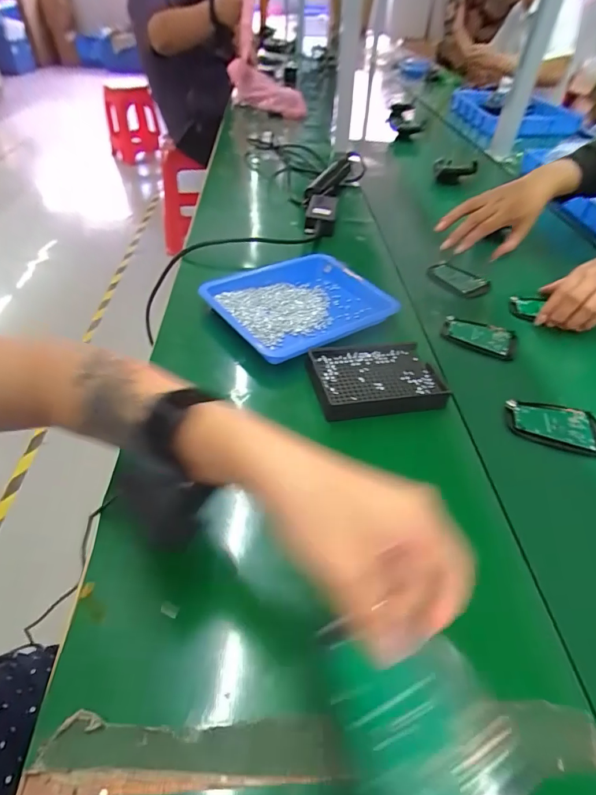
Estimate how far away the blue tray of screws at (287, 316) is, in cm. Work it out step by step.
Edges: (199, 290), (399, 308)
True size ≈ 26.5 cm
Apparent size = √((399 − 199)² + (308 − 290)²) = 201 px
Focal length ≈ 410 px
Distance from the camera = focal length × true size / apparent size = 410 × 26.5 / 201 = 54.1 cm
